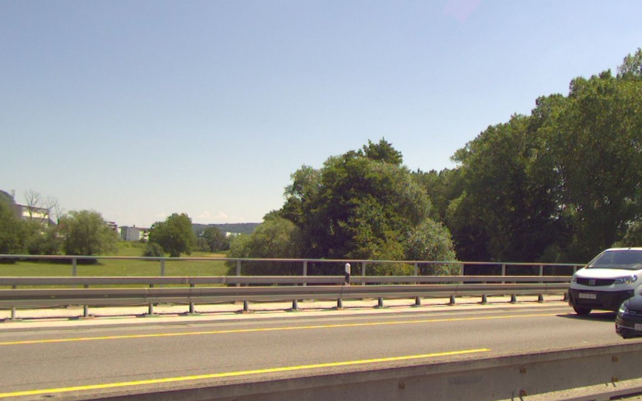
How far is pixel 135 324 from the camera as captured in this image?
10805mm

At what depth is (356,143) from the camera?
249 feet

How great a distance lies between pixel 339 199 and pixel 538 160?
32.6 metres

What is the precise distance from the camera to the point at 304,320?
11.9 metres

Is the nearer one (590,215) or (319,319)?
(319,319)

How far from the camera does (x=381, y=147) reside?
75516 millimetres

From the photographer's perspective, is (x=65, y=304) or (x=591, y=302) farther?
(x=591, y=302)

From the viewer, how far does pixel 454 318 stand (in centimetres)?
1276

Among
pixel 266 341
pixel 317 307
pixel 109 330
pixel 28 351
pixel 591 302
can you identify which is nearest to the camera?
pixel 28 351

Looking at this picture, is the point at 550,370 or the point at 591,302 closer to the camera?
the point at 550,370

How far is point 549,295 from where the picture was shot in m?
19.4

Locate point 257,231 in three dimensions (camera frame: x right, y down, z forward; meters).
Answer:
(-6.98, 3.29, 62.44)

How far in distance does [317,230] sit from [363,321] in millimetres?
48994

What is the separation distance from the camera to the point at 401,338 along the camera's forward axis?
32.3 feet

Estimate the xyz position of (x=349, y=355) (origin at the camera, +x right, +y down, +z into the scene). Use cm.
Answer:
(41, 214, 807)

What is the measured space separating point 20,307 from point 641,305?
40.1ft

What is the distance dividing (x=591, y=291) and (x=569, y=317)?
239cm

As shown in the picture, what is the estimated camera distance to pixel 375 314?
43.6 feet

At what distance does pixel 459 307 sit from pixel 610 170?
202 feet

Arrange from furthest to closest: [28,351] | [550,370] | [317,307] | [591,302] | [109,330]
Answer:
1. [591,302]
2. [317,307]
3. [109,330]
4. [28,351]
5. [550,370]

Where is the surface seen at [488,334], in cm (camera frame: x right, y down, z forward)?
(309, 239, 1046)

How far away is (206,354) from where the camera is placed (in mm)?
7916

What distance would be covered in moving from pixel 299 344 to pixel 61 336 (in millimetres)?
3909
